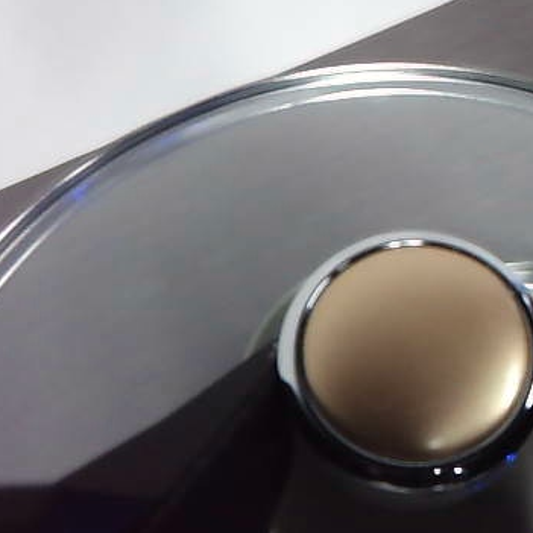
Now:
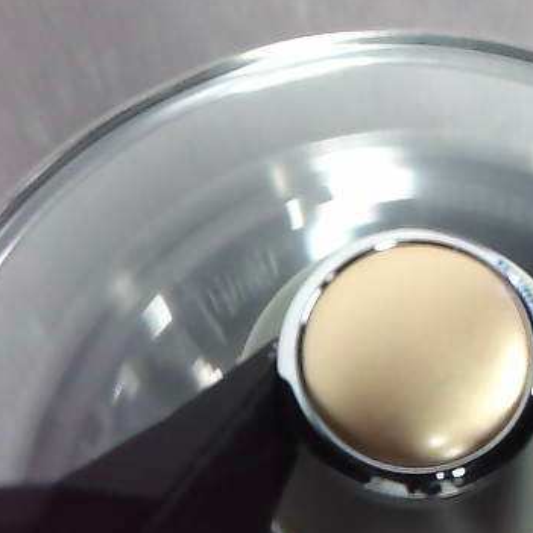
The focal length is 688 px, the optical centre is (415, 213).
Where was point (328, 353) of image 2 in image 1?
moved
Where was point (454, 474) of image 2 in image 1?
moved
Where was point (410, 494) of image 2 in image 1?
moved
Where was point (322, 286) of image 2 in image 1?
moved
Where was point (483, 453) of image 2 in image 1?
moved
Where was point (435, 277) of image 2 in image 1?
moved
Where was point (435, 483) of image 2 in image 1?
moved
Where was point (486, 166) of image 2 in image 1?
out of view
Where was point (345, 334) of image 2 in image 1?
moved
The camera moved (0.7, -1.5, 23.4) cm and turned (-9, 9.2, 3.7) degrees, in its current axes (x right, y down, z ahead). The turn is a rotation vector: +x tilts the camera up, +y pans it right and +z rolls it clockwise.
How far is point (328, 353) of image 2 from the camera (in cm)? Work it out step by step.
In image 1: it moved, so can't triangulate
Depth by eye ~ 10.0 cm
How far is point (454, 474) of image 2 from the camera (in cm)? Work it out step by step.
In image 1: it moved, so can't triangulate
Depth by eye ~ 9.2 cm
